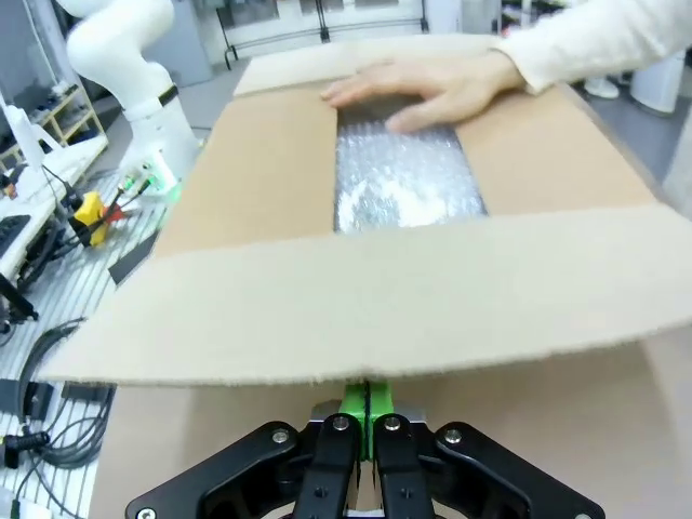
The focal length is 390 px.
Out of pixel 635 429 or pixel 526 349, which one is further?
pixel 635 429

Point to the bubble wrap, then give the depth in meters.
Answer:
(406, 180), 0.263 meters

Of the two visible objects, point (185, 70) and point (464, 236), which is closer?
point (464, 236)

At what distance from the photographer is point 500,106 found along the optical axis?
1.032 feet

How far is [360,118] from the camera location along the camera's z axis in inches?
13.25

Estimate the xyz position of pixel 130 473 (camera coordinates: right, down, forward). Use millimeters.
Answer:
(-167, 158, 241)

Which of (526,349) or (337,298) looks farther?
(337,298)

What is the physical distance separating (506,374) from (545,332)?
16.6 centimetres

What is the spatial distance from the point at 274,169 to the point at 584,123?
26.1 cm

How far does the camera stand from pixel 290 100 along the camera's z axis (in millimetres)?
369

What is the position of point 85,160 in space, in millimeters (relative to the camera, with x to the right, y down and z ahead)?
(-673, -278, 827)

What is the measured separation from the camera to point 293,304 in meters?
0.15

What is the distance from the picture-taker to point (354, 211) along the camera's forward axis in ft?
0.81

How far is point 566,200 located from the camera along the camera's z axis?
0.22 meters

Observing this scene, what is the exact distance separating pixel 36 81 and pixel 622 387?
12.509 ft

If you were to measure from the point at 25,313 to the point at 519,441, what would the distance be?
64.2 cm

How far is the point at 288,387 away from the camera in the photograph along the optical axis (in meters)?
0.28

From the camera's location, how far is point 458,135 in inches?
11.46
